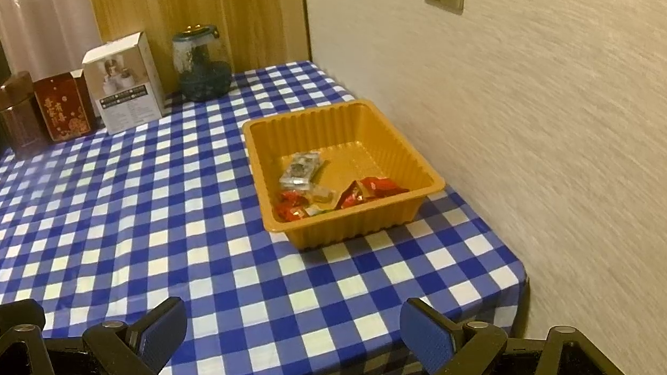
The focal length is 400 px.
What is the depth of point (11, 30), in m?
1.362
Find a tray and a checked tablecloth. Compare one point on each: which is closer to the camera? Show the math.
Tray: pixel (348, 220), depth ≈ 45.5 cm
Checked tablecloth: pixel (124, 223), depth ≈ 57.9 cm
Compare the depths: 45.5 < 57.9
Answer: tray
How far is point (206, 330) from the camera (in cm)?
40.9
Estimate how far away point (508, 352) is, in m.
0.081
